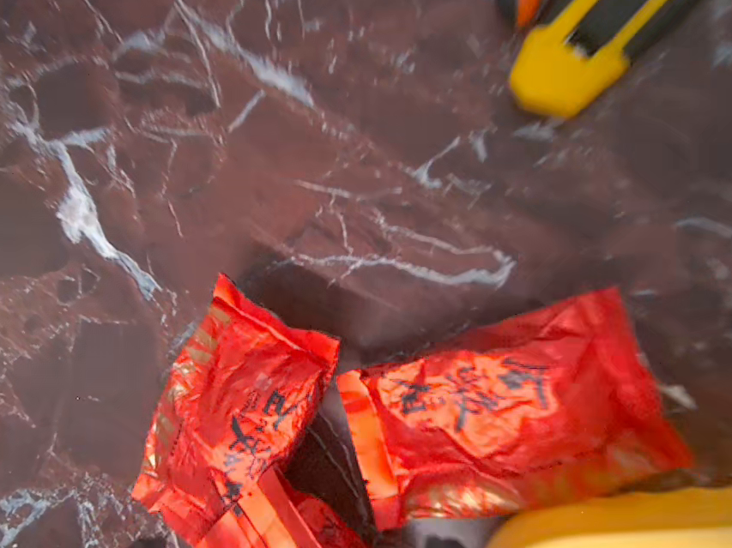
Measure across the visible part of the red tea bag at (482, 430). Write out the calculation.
True size: about 10.0 cm
Edges: (361, 470), (651, 375)
Size in the image = sqrt((651 - 361)^2 + (470 - 375)^2) = 305 px
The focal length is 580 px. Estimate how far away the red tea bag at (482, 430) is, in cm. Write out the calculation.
Depth = focal length * true size / size in the image = 580 * 10.0 / 305 = 19.0 cm
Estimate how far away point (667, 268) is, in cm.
19.5
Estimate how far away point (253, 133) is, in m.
0.249
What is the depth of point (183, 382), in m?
0.219
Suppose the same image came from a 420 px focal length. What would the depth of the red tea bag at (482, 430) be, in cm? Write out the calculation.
Depth = focal length * true size / size in the image = 420 * 10.0 / 305 = 13.8 cm
